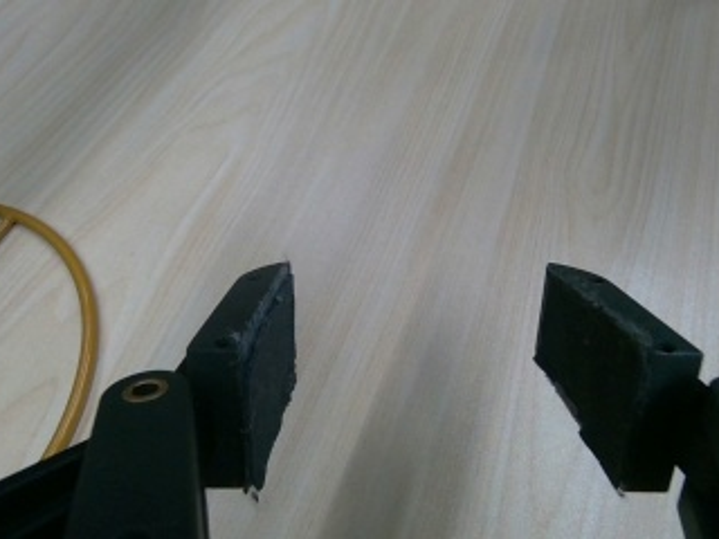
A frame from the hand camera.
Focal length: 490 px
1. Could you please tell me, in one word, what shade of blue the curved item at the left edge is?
Yellow
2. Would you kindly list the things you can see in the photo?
I can see two black gripper jaws, a curved golden-yellow rod and a pale wood-grain surface.
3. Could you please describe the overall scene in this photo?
A black two-jawed gripper is open above a pale surface with a wood-grain pattern. A curved, golden-yellow rod or tube enters from the left edge, and there is nothing between the jaws.
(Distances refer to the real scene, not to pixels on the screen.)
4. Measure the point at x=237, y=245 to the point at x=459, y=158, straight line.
10.5 cm
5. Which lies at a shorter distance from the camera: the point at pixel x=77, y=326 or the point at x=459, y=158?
The point at pixel x=77, y=326
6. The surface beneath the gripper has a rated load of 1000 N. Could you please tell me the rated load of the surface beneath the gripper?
1000 N
